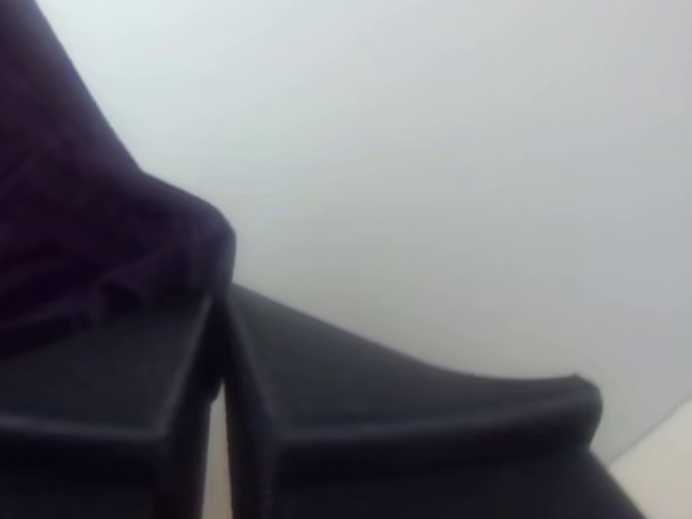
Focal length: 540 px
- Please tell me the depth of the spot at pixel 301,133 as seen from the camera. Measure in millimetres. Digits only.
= 606
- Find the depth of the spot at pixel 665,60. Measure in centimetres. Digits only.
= 56.4
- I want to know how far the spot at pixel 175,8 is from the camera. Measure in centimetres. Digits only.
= 57.1
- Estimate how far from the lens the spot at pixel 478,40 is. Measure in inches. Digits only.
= 22.5
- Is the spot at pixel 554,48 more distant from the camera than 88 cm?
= No.
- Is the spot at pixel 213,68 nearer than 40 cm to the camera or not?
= No.
